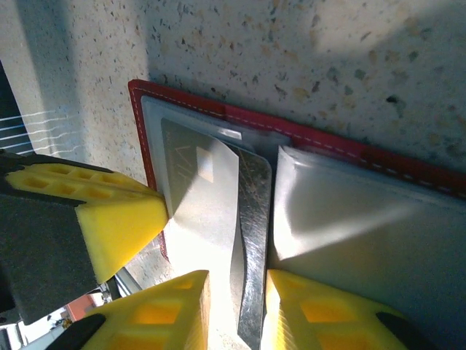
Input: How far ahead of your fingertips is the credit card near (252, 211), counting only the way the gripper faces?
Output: 6 mm
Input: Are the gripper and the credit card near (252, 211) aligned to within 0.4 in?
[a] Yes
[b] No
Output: b
